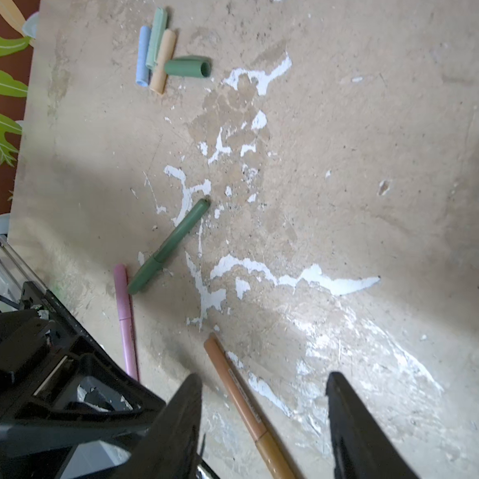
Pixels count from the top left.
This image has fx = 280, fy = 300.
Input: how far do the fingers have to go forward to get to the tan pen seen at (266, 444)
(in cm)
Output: 5.2 centimetres
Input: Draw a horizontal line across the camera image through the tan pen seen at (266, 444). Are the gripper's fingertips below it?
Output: no
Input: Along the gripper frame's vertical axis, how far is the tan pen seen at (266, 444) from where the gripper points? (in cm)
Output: down 13.0 centimetres
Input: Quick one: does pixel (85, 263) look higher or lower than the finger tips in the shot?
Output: higher
